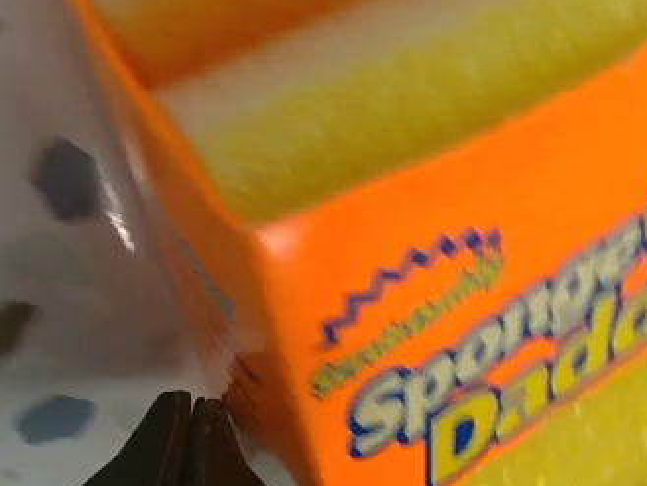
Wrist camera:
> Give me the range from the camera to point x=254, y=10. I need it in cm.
I'd say 9.7 centimetres.
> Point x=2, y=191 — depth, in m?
Approximately 0.123 metres.
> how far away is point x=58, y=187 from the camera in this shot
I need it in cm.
It's about 12.8 centimetres away.
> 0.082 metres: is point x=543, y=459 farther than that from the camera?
Yes.
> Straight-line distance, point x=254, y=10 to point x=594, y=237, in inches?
I get 2.0 inches.
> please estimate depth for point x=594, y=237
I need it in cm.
9.9 centimetres or so.
